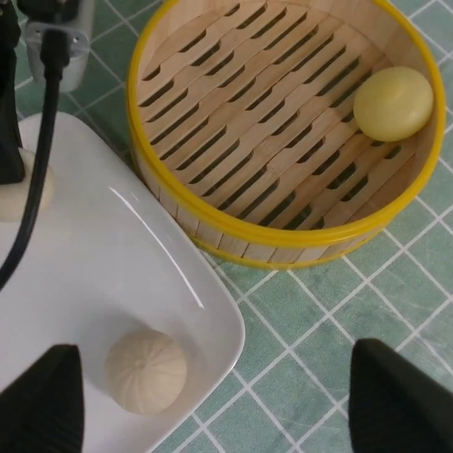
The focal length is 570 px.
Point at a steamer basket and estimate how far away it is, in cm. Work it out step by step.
Position in the image: (278, 186)
Opposite edges: (131, 134), (442, 134)
Apparent size = 442 − 131 = 311 px
Real size ≈ 21.2 cm
Depth = focal length × real size ÷ apparent size = 570 × 21.2 ÷ 311 = 38.9 cm
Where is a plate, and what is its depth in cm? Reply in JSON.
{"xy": [113, 277], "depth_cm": 40.9}
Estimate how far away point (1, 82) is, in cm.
31.0
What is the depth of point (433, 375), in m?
0.404
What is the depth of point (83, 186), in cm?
42.6
